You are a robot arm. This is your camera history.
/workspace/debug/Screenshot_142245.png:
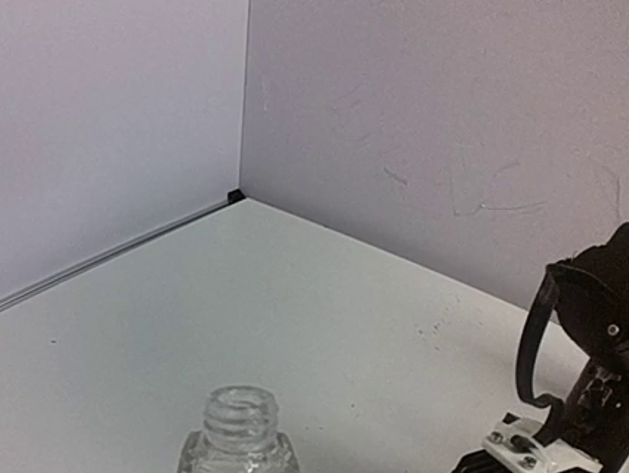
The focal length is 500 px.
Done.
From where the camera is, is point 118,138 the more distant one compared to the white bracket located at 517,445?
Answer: yes
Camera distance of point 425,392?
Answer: Around 50.9 cm.
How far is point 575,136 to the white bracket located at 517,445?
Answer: My estimate is 51.1 cm.
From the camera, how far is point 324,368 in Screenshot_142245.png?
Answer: 52.5 cm or so.
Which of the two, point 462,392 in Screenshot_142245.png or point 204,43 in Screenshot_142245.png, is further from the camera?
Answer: Point 204,43 in Screenshot_142245.png is more distant.
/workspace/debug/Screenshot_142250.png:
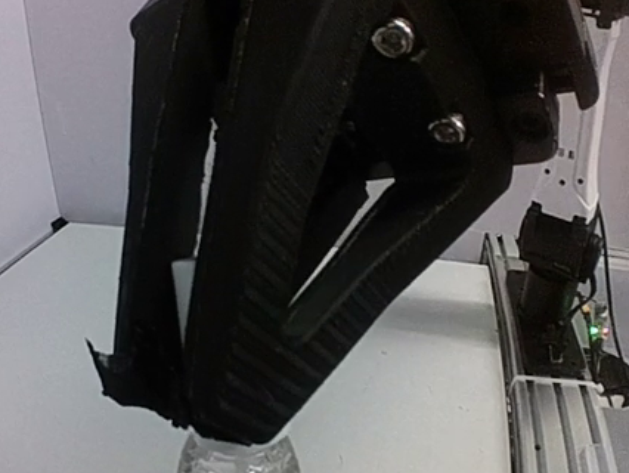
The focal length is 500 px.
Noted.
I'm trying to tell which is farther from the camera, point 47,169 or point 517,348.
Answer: Point 47,169 is the more distant one.
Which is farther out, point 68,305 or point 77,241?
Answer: My answer is point 77,241.
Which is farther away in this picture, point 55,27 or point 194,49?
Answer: Probably point 55,27.
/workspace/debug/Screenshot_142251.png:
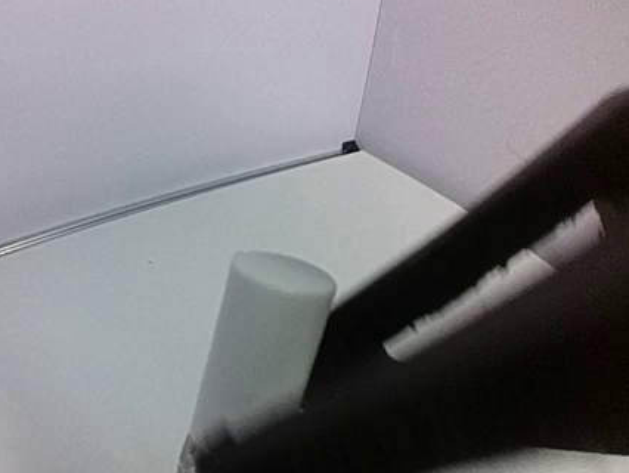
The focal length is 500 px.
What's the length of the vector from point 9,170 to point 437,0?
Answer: Around 66.5 cm.
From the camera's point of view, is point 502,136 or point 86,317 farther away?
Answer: Farther: point 502,136
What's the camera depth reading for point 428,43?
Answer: 77.1 cm, roughly.
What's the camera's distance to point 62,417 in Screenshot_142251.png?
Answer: About 34.3 cm from the camera.
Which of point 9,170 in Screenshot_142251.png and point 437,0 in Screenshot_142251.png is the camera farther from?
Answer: Point 437,0 in Screenshot_142251.png, I'd say.
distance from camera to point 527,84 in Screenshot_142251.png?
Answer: It's about 67.4 cm away.
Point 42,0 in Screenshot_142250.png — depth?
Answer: 70.1 cm, roughly.
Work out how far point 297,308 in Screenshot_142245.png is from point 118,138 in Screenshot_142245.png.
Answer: 35.3 cm or so.
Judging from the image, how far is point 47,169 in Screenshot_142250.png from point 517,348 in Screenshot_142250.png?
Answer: Somewhere around 81.6 cm.
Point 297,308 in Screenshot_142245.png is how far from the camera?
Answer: Looks like 62.1 cm.
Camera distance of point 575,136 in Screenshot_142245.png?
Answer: Maybe 61.0 cm.
